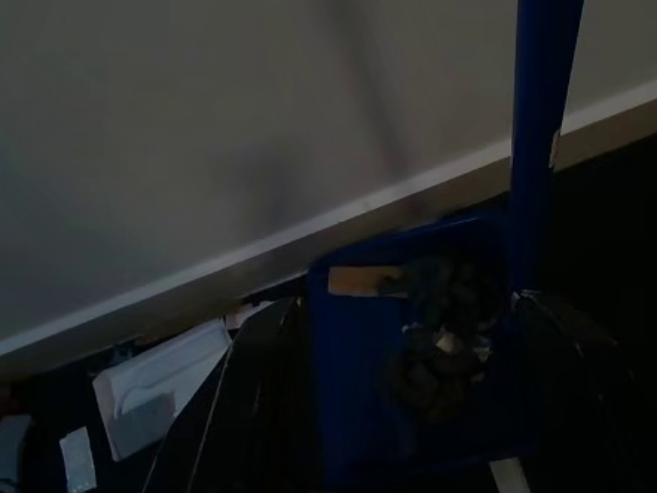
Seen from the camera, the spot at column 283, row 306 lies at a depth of 4.0 in.
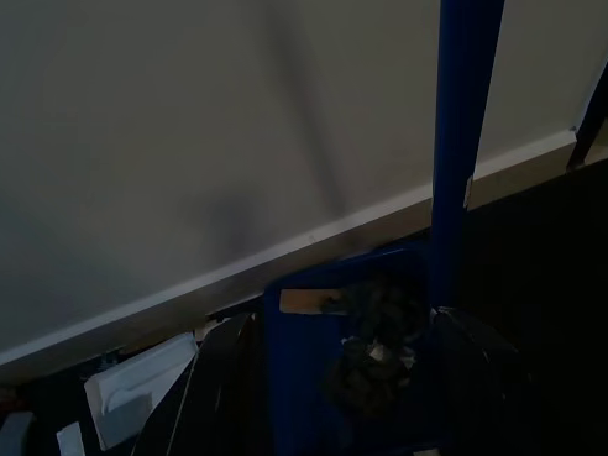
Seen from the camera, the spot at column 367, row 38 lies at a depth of 15.3 in.
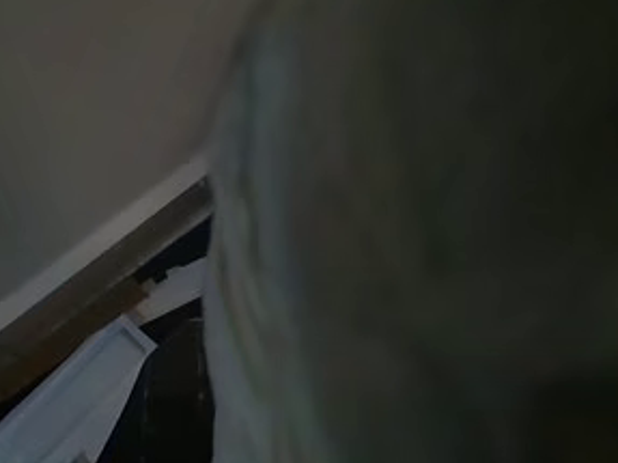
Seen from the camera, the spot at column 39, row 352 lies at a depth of 23.9 in.
